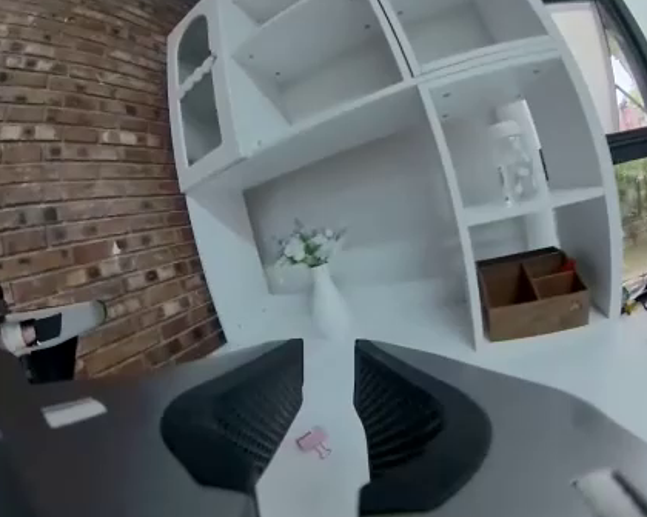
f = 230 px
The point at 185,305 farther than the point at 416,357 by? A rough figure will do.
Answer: 26 inches
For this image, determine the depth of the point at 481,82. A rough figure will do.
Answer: 11 inches
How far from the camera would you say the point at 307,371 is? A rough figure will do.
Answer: 20 inches
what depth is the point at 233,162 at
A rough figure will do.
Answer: 20 inches
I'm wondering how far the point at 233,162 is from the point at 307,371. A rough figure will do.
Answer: 20 inches
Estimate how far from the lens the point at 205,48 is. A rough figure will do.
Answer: 19 inches
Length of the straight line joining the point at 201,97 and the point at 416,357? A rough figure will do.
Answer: 30 inches
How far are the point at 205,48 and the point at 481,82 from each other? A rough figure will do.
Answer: 29 inches
